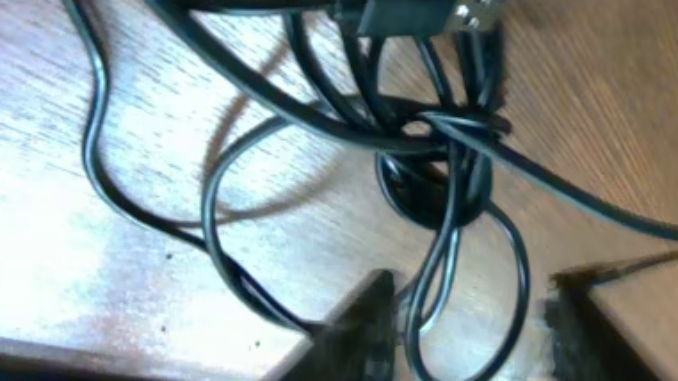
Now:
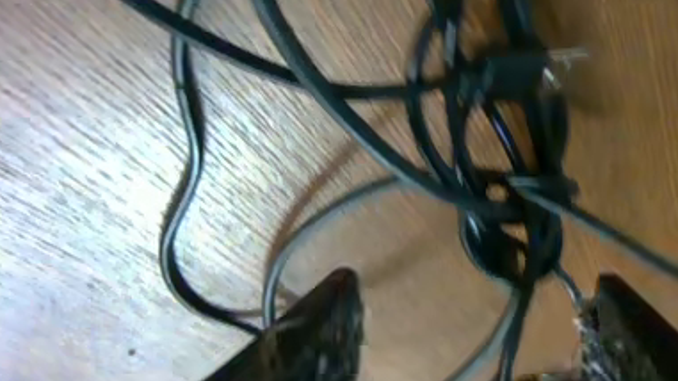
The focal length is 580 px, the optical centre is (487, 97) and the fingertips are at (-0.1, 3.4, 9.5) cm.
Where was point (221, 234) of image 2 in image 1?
[150, 149]
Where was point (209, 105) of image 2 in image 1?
[110, 21]
